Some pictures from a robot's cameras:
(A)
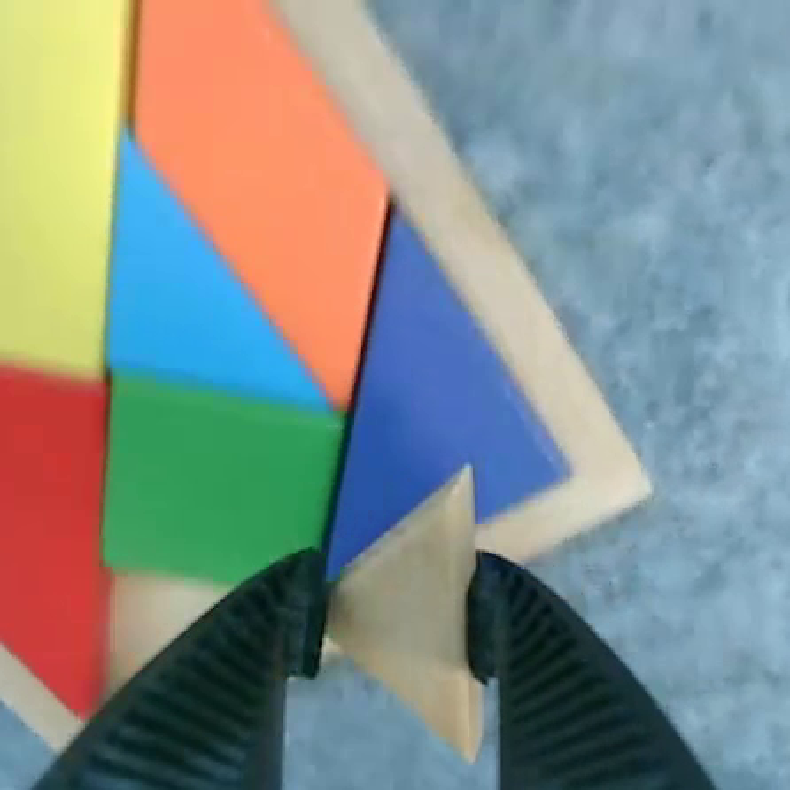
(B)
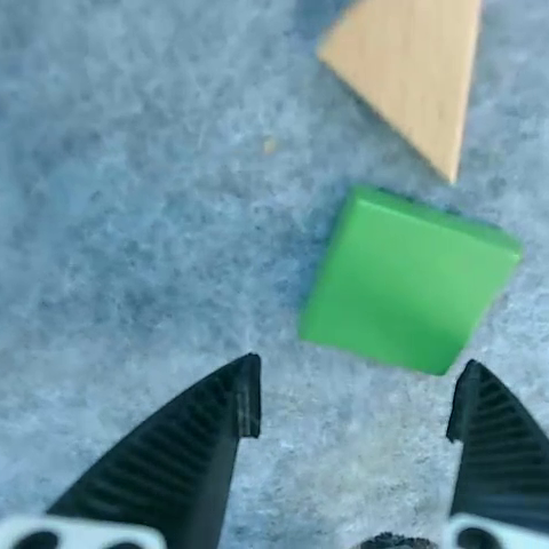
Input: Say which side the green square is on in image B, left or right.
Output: right
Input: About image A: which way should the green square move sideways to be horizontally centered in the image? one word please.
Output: right
